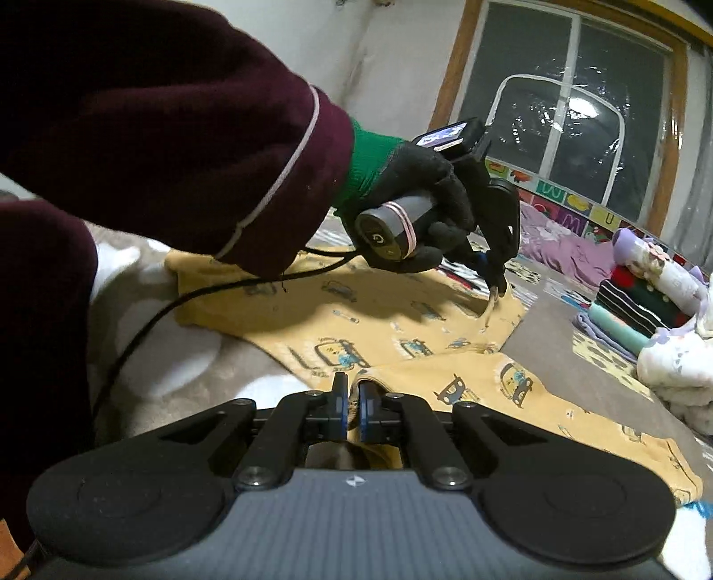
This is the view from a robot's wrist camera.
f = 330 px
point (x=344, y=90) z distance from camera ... 206.1 cm.
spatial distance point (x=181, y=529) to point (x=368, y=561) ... 2.9 cm.
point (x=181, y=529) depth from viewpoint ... 3.7 cm.
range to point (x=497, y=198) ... 26.3 cm.
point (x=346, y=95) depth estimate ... 209.0 cm.
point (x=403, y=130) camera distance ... 192.9 cm.
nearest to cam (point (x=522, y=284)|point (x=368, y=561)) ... Point (x=368, y=561).
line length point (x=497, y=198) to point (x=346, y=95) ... 231.3 cm.
